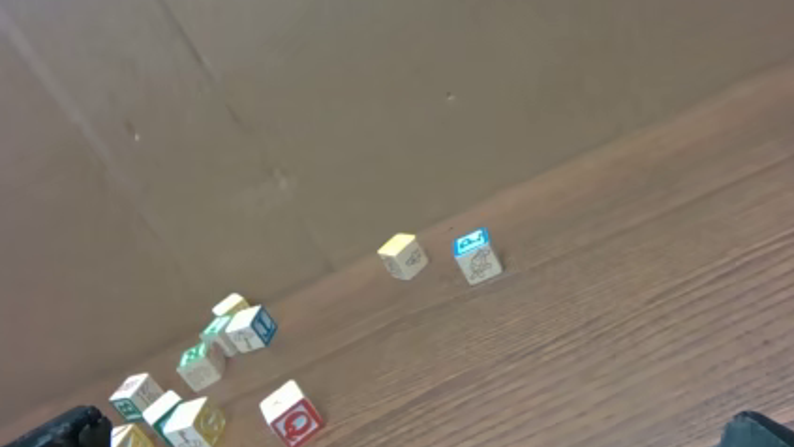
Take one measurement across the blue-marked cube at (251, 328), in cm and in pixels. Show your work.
Physical span ≈ 4.3 cm
Endpoints: (235, 346), (268, 312)
Span in the image = sqrt((268 - 235)^2 + (346 - 312)^2) = 47 px
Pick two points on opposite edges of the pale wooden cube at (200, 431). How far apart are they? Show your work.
Physical span ≈ 4.0 cm
Endpoints: (177, 408), (213, 444)
Span in the image = sqrt((213 - 177)^2 + (444 - 408)^2) = 51 px
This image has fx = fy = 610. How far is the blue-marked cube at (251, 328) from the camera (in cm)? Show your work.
Distance = focal length * physical span / span in the image = 610 * 4.3 / 47 = 55.8 cm
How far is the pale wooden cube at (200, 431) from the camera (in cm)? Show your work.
Distance = focal length * physical span / span in the image = 610 * 4.0 / 51 = 47.8 cm
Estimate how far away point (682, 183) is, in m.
0.487
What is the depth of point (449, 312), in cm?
48.6
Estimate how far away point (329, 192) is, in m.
0.633
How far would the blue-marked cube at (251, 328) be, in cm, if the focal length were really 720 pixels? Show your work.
Distance = focal length * physical span / span in the image = 720 * 4.3 / 47 = 65.9 cm
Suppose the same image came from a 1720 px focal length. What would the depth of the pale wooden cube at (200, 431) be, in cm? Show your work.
Distance = focal length * physical span / span in the image = 1720 * 4.0 / 51 = 134.9 cm
